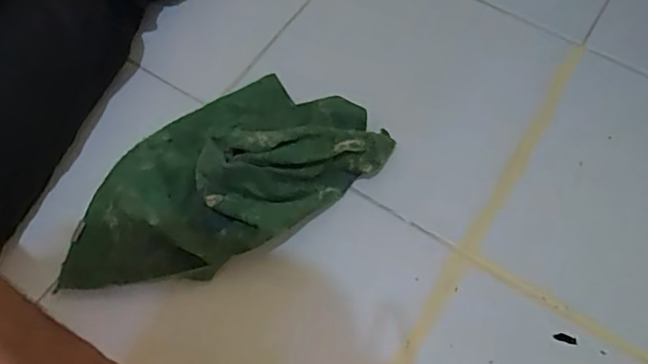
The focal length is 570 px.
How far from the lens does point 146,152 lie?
558 millimetres

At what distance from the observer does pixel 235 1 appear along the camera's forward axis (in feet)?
2.23

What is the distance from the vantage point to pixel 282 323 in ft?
1.64

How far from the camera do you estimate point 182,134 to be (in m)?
0.58

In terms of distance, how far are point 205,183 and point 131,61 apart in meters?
0.20

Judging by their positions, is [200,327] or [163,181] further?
[163,181]

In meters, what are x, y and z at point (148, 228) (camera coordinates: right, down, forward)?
(-0.157, 0.041, 0.508)

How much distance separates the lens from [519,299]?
19.89 inches

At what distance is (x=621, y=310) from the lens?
1.704ft

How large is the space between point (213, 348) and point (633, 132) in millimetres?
458

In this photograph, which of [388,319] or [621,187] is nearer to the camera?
[388,319]

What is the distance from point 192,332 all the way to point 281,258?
0.329 ft

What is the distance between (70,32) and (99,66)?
44 mm

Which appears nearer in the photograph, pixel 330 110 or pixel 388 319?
pixel 388 319

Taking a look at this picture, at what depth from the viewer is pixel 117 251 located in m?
0.51

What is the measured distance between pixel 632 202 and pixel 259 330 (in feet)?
1.24

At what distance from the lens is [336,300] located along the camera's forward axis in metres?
0.51

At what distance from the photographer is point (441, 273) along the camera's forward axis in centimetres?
51.3

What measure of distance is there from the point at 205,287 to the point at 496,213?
0.954 feet

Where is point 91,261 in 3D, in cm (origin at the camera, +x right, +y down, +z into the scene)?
(-20.5, 7.0, 50.3)

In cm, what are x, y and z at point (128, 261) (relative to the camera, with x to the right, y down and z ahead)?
(-17.1, 7.0, 50.0)
